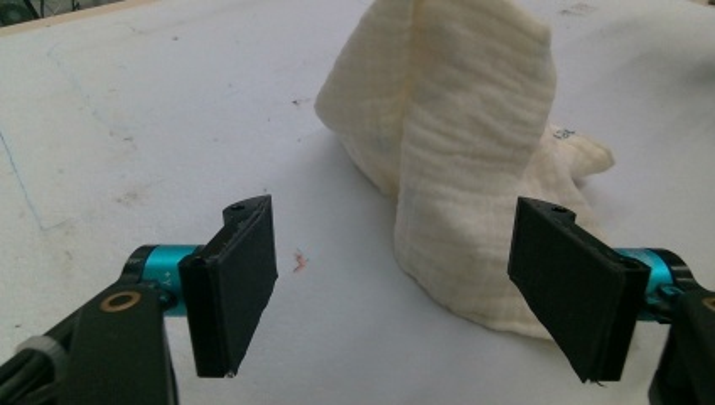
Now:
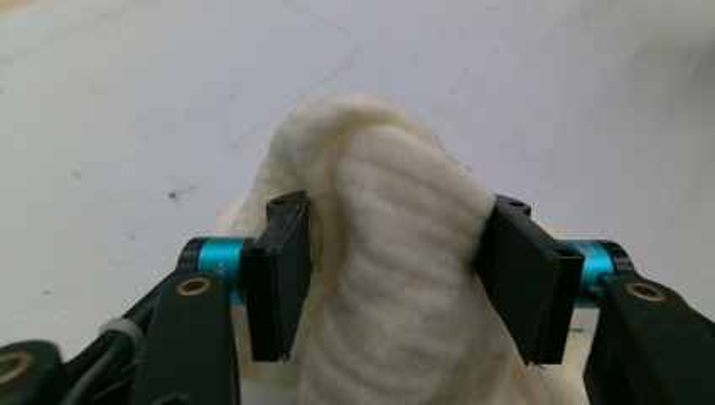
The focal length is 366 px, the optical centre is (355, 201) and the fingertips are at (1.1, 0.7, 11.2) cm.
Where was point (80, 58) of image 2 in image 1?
[227, 25]
